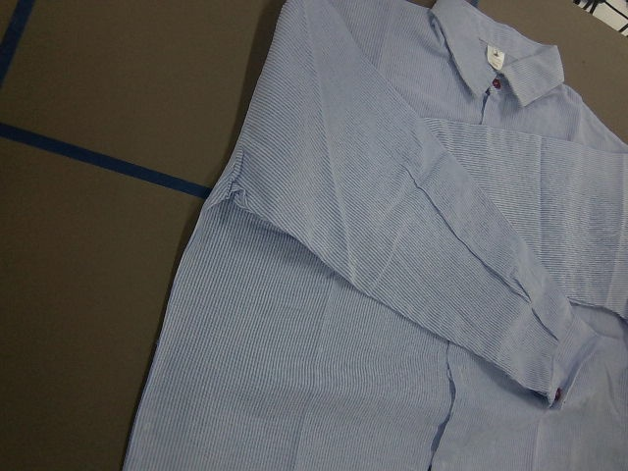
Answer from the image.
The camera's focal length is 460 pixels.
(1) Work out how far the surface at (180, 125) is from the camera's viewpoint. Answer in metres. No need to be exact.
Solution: It's 0.37 m away.
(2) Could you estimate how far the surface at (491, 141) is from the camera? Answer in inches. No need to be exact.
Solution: I'd estimate 20 in.
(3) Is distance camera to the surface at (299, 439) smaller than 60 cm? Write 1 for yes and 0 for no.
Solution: 1
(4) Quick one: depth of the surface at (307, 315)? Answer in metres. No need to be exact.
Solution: Roughly 0.39 m from the viewpoint.
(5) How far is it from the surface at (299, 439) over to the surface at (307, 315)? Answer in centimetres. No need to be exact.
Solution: Just about 10 cm.
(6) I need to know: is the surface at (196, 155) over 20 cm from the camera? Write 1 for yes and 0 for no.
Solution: 1
